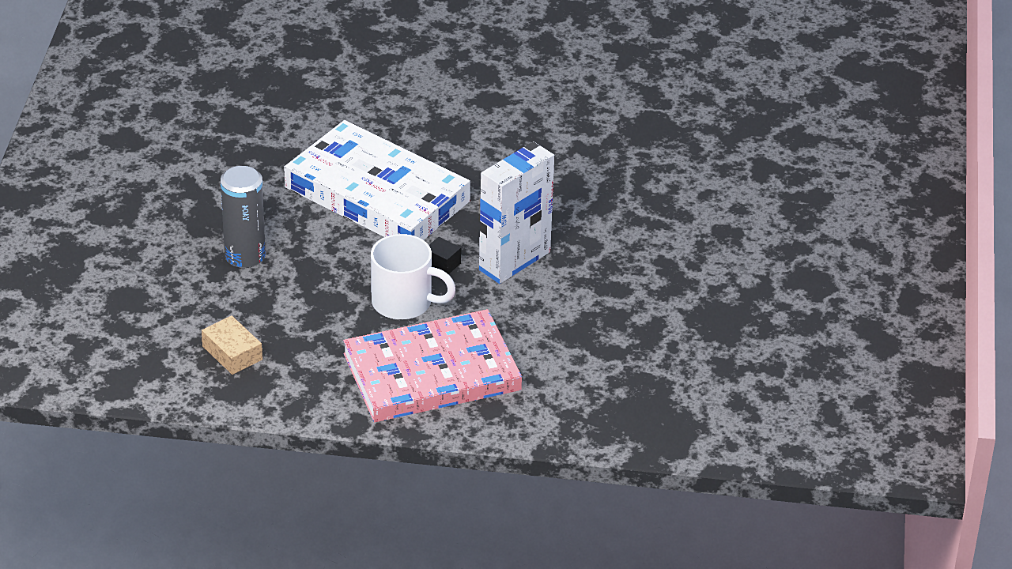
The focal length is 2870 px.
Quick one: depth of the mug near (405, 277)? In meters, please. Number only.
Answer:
3.60
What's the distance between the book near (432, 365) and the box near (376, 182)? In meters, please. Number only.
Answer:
0.35
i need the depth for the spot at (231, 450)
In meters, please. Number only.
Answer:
4.53
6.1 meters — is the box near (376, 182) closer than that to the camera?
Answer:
yep
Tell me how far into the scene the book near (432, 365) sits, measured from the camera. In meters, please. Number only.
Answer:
3.55
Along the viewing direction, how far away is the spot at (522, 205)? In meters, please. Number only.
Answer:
3.65
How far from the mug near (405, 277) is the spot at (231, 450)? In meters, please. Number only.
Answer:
1.01
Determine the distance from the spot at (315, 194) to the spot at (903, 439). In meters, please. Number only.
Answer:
0.86
